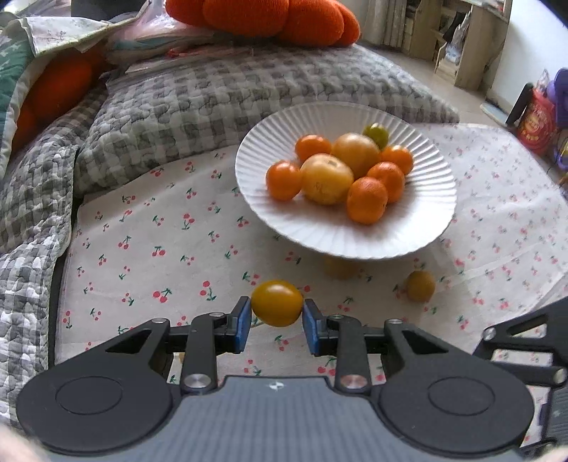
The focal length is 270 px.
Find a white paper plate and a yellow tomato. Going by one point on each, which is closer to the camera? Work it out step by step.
White paper plate: at (426, 220), depth ≈ 19.6 cm
Yellow tomato: at (277, 302), depth ≈ 14.5 cm
Depths: 14.5 < 19.6
Closer to the camera: yellow tomato
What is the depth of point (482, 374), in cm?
4.9
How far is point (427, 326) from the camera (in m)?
0.182
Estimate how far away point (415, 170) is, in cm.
23.8
